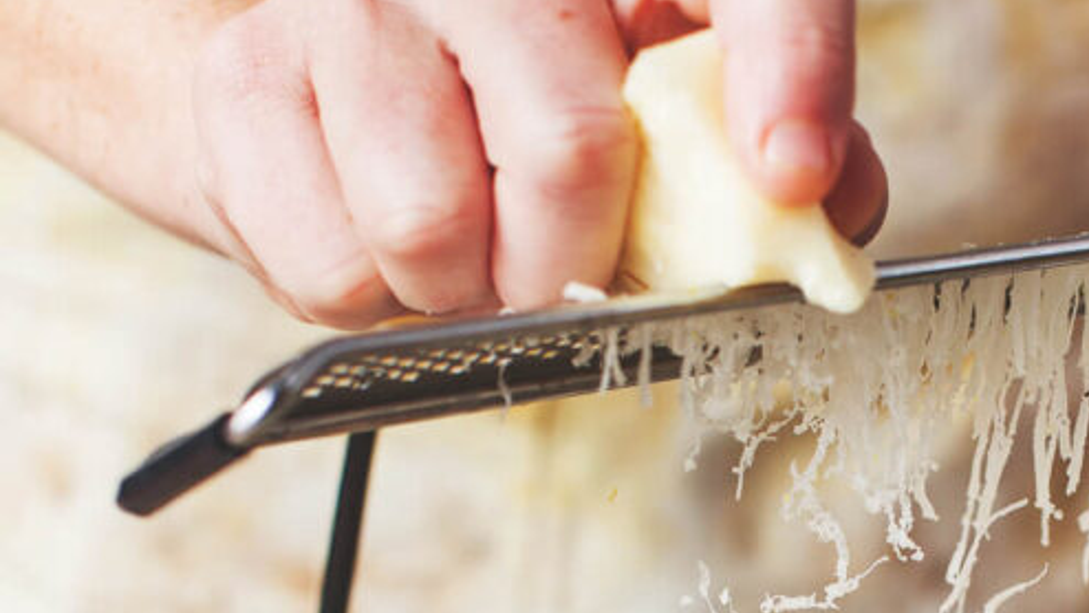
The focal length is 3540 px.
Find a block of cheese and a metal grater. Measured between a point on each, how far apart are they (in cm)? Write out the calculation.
Block of cheese: pixel (717, 197), depth ≈ 51.5 cm
Metal grater: pixel (647, 358), depth ≈ 53.5 cm
Gap across the image ≈ 2.4 cm
Depth gap = 53.5 - 51.5 = 2.0 cm
Straight-line distance = √(gap across the image² + depth gap²) = √(2.4² + 2.0²) = 3.1 cm
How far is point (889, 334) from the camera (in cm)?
57.9
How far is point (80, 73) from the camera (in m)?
0.635
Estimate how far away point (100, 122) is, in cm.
63.6
